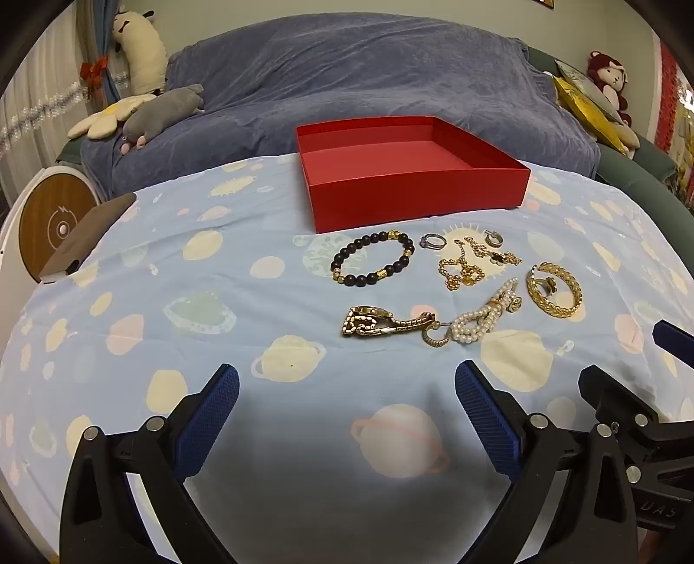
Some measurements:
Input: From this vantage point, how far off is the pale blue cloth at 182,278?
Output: Its depth is about 20.9 cm.
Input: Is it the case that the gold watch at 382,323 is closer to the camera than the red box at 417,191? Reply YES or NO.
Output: YES
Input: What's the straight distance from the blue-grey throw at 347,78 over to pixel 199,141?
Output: roughly 65.3 cm
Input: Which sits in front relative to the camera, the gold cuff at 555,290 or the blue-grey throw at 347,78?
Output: Pretty sure it's the gold cuff.
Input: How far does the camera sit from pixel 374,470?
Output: It's roughly 11.1 cm from the lens.
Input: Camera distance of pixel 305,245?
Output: Pixel 305,245 sits about 22.8 cm away.
